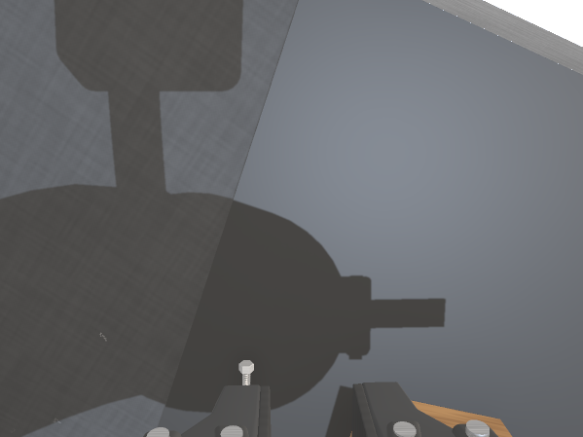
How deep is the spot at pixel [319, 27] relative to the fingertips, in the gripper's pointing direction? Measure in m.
Approx. 0.053 metres.
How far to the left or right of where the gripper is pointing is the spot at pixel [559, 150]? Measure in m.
Right 0.085 metres.
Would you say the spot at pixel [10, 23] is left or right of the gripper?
Left.
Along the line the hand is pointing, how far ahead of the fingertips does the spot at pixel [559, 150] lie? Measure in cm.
Approx. 5.1 centimetres.
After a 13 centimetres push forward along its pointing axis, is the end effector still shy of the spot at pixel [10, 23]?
No.
